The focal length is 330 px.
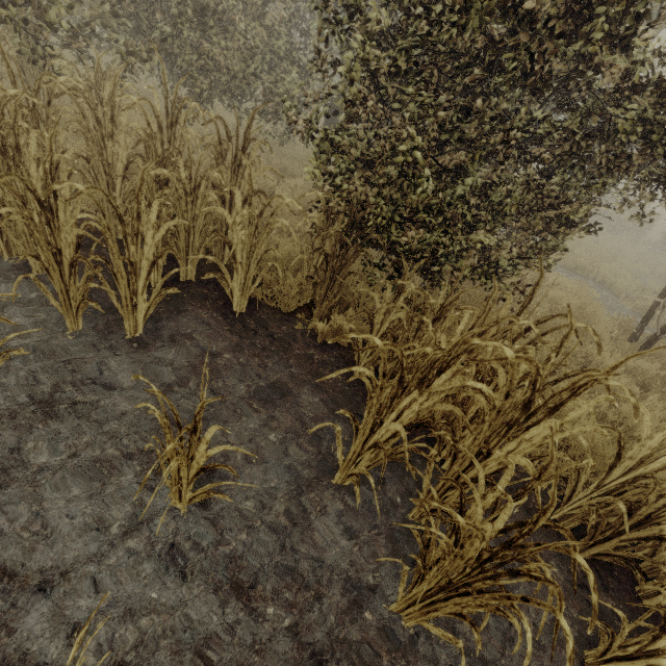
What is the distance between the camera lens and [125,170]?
3.94m

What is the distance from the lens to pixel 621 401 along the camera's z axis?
5.00 metres

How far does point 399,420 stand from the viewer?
2238mm

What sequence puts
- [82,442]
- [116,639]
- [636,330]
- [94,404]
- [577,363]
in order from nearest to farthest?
1. [116,639]
2. [82,442]
3. [94,404]
4. [577,363]
5. [636,330]

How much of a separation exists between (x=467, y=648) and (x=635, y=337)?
704 cm

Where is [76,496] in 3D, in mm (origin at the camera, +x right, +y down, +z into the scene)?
(-1675, 1070, 2174)

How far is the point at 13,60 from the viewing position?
4.86 meters

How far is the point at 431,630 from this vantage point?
1915mm

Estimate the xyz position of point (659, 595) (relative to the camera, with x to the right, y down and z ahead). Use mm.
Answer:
(2708, 2181, 2764)

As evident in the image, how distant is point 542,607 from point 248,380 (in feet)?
8.82

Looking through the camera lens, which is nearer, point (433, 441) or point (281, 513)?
point (281, 513)

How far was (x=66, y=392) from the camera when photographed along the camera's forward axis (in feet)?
8.71

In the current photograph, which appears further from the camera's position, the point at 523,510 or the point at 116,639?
the point at 523,510

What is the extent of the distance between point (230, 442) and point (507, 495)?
2066mm

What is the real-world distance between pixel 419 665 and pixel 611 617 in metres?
1.81

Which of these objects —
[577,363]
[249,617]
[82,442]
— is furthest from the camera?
[577,363]

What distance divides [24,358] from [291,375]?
2.28m

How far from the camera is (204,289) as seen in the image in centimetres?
415

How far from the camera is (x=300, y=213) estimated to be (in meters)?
6.68

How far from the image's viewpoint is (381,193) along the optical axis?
10.9ft

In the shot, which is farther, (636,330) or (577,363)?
(636,330)

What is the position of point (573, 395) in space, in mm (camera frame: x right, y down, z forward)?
(1283, 335, 1773)

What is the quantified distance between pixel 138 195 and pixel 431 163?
2.70 meters
